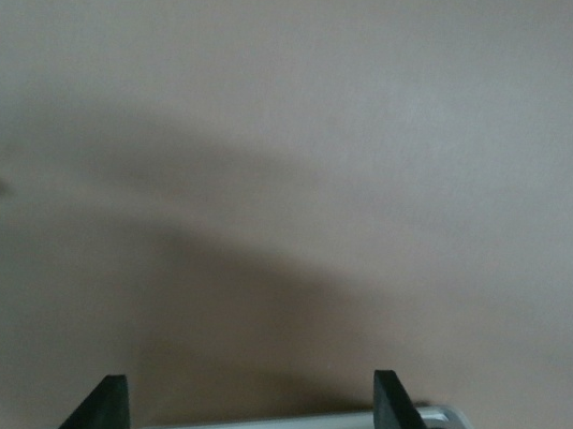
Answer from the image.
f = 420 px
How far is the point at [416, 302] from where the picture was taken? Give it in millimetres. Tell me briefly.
The point at [416, 302] has a depth from the camera of 339 mm.

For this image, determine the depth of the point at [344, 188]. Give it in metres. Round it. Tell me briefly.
From the lens, the point at [344, 188] is about 0.32 m away.

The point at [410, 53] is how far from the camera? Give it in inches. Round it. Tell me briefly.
Seen from the camera, the point at [410, 53] lies at a depth of 12 in.

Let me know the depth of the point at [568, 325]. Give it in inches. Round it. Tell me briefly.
Seen from the camera, the point at [568, 325] lies at a depth of 14 in.

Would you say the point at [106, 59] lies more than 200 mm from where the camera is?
yes

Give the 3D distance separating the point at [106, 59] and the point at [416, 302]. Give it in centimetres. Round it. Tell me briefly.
distance from the point at [106, 59] to the point at [416, 302] is roughly 30 cm

